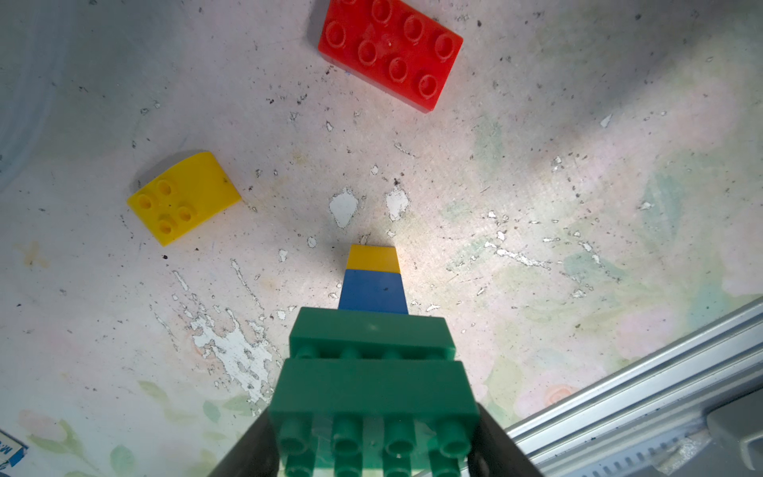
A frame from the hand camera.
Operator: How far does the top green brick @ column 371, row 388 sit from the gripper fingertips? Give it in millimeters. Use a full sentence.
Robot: The top green brick @ column 371, row 388 sits 30 millimeters from the gripper's fingertips.
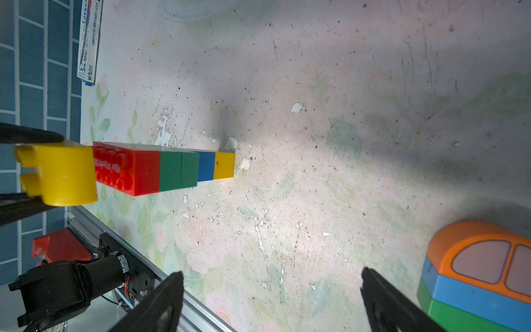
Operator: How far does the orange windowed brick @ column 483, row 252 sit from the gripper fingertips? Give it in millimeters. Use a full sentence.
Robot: The orange windowed brick @ column 483, row 252 sits 150 millimeters from the gripper's fingertips.
